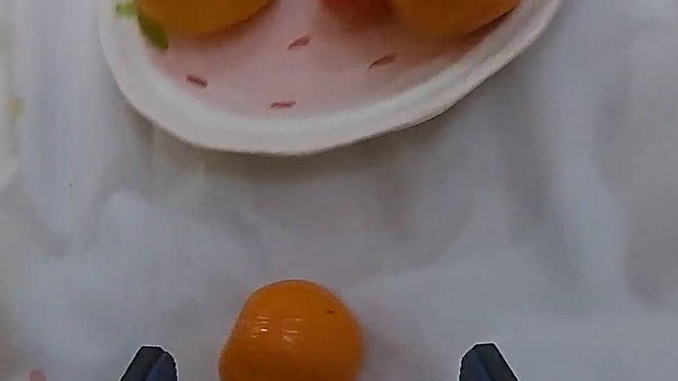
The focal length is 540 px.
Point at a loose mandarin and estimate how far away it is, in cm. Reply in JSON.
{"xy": [292, 365], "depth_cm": 13.6}
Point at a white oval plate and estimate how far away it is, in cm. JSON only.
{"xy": [339, 126], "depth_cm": 15.3}
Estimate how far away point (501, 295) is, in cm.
14.2
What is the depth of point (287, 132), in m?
0.161
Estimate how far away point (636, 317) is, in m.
0.121
